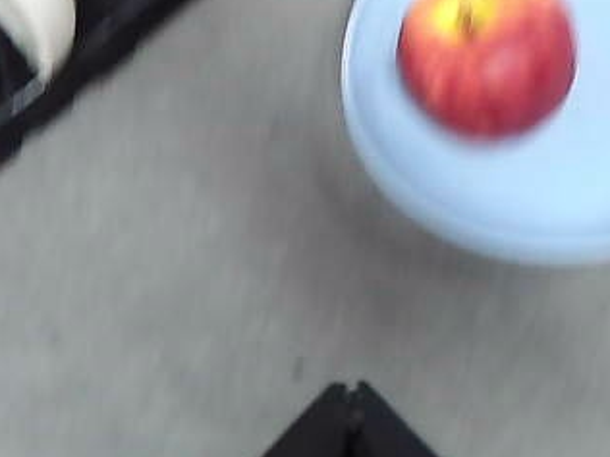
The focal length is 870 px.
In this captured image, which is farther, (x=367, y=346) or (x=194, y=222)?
(x=194, y=222)

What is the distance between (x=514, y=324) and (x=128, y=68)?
24.6cm

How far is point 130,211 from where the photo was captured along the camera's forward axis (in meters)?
0.440

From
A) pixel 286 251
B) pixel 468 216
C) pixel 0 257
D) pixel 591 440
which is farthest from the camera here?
pixel 0 257

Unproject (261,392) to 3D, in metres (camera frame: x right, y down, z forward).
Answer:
(-0.019, 0.072, 0.387)

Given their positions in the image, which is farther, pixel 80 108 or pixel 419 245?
pixel 80 108

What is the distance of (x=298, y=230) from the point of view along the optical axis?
0.409 meters

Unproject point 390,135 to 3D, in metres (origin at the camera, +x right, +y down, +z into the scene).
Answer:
(0.039, -0.043, 0.401)

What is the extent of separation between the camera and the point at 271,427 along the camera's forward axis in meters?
0.381

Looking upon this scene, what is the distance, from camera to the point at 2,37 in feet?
1.546

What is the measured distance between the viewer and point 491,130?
388 millimetres

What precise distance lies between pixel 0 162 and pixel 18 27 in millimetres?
82

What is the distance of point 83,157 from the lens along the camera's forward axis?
1.509 ft

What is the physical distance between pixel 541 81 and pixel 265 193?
13.8cm

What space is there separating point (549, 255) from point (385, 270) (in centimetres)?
7.2

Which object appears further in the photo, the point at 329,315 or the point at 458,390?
the point at 329,315

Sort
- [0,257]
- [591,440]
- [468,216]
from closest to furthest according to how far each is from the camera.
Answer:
[591,440] → [468,216] → [0,257]

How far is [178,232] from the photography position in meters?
0.427

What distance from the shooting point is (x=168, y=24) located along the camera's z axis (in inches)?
18.71

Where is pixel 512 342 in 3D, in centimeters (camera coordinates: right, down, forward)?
(8.7, 4.8, 36.4)

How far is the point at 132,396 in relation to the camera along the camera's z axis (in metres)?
0.404

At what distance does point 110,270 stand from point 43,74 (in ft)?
0.344

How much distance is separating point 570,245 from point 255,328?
0.471 feet
